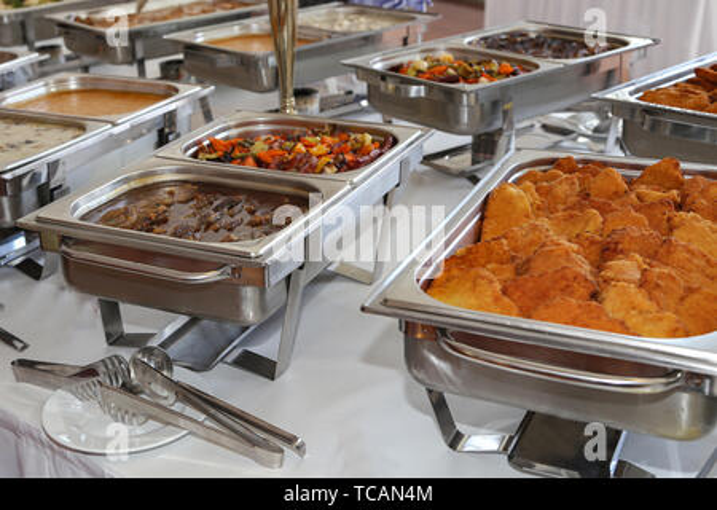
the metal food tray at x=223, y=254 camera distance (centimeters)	133
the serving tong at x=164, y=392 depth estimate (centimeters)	134
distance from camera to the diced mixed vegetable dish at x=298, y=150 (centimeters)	163
